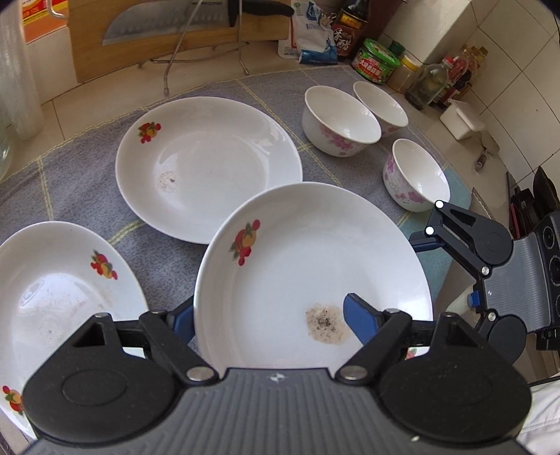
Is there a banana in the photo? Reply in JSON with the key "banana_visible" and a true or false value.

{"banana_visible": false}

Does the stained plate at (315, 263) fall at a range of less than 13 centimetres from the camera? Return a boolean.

false

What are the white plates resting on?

The white plates are on a grey-blue cloth.

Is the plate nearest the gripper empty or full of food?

Empty, with a brownish stain

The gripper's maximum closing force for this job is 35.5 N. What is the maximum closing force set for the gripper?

35.5 N

